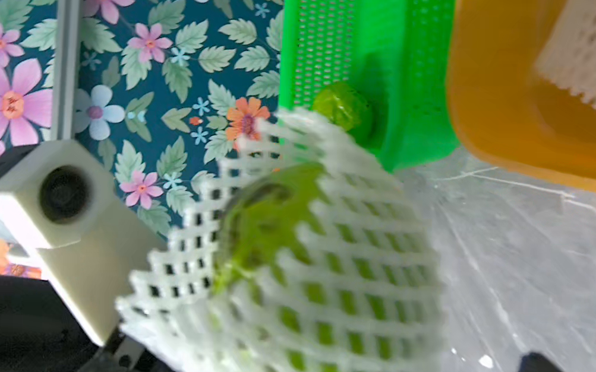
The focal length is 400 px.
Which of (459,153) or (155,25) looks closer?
(459,153)

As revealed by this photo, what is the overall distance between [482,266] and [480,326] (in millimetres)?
44

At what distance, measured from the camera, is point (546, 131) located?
25.6cm

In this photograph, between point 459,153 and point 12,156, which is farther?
point 459,153

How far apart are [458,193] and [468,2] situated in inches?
5.97

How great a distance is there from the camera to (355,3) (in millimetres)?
491

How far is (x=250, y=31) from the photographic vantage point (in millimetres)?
763

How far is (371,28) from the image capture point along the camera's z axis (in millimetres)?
467

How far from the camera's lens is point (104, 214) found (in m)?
0.179

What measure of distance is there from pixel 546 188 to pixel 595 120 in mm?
52

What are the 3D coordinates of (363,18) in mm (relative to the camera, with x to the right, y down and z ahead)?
(83, -196, 481)

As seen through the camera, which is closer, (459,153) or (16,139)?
(459,153)

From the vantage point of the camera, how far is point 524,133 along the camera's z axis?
0.255 m

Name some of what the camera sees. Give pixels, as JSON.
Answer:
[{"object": "netted fruit", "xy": [305, 312]}]

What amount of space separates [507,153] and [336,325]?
0.175 m

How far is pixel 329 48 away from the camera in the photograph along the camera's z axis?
495 millimetres

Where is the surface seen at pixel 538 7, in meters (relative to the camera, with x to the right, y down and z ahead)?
(0.164, -0.114, 0.259)

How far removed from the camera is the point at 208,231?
12.1 cm
